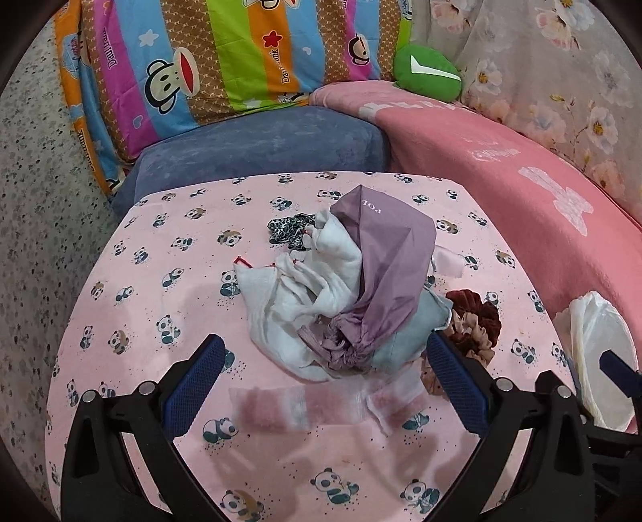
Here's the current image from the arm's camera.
The camera is separated from pixel (204,422) by 6 inches.
The segment joining pixel (393,263) and pixel (508,100) has a length of 46 inches.
Seen from the camera, of pixel (207,72) and pixel (393,263) the further one is pixel (207,72).
The camera is separated from pixel (333,210) by 8 inches.
The distance between the lens and pixel (508,100) is 27 inches.
The distance from the camera to pixel (499,301) is 9 inches.
